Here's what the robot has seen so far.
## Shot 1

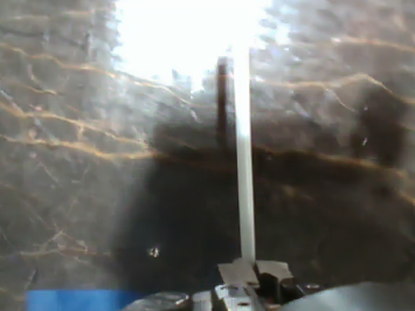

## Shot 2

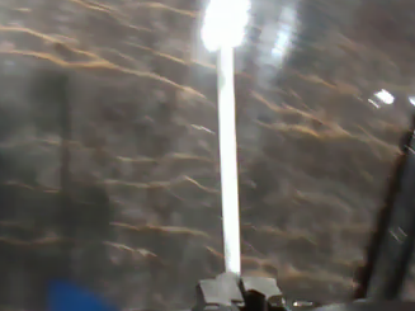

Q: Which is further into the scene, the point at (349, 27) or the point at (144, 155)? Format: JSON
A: {"answer": "point at (349, 27)"}
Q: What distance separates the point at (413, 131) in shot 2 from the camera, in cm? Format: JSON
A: {"answer_cm": 63.5}
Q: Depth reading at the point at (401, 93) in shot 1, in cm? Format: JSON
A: {"answer_cm": 30.6}
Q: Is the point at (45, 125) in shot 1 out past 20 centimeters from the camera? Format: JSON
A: {"answer": true}
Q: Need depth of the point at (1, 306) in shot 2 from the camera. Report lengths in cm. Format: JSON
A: {"answer_cm": 45.0}
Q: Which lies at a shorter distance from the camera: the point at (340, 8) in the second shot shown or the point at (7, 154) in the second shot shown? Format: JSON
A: {"answer": "point at (7, 154) in the second shot shown"}
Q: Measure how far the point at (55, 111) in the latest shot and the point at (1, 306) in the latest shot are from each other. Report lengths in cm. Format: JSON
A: {"answer_cm": 16.6}
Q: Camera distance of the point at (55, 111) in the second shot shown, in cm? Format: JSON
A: {"answer_cm": 43.2}
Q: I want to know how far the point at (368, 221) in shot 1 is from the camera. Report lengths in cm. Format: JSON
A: {"answer_cm": 31.9}
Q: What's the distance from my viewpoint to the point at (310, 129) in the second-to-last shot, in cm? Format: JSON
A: {"answer_cm": 30.8}
